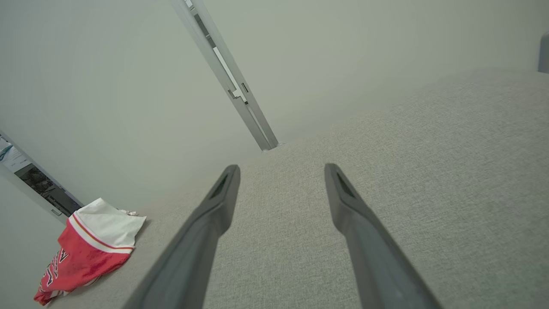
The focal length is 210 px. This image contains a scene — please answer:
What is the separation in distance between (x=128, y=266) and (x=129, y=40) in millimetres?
675

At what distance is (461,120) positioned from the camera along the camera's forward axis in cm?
28.7

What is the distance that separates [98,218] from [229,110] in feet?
1.621

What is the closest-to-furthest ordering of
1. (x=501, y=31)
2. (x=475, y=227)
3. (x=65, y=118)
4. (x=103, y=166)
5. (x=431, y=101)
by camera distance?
1. (x=475, y=227)
2. (x=431, y=101)
3. (x=501, y=31)
4. (x=65, y=118)
5. (x=103, y=166)

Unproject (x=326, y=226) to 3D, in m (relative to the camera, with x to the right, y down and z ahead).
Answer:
(0.062, 0.086, 0.249)

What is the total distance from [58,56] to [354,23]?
996 mm

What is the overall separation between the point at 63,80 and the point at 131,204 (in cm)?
59.7

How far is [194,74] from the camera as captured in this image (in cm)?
71.3

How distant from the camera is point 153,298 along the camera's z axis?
0.169ft

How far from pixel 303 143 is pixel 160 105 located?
0.598 meters

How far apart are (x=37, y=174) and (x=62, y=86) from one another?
0.485 meters

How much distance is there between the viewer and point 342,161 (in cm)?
33.1

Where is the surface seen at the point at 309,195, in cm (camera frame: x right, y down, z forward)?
(5.1, 5.8, 30.2)

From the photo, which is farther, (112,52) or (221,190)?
(112,52)

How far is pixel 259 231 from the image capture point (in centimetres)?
29.0

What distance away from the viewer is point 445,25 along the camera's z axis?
23.74 inches

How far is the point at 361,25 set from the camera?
616 mm

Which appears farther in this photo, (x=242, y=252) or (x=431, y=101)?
(x=431, y=101)

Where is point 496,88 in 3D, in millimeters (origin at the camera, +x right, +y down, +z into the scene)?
(349, -103, 313)

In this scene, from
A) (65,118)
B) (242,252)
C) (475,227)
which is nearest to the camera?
(475,227)

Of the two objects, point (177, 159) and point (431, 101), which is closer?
point (431, 101)

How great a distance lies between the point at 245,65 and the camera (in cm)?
69.1

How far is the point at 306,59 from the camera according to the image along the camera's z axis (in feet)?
2.201
